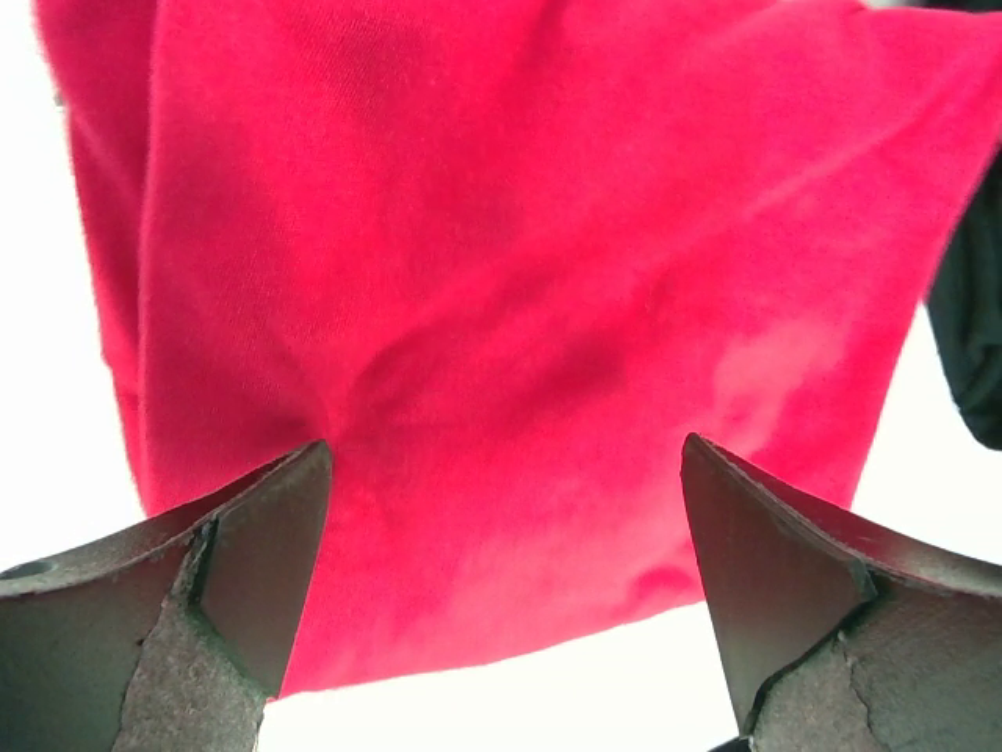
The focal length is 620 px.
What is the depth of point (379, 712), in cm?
22.6
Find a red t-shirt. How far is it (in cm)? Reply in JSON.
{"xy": [515, 315], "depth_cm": 15.1}
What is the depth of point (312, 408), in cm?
14.0
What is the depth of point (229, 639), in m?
0.10
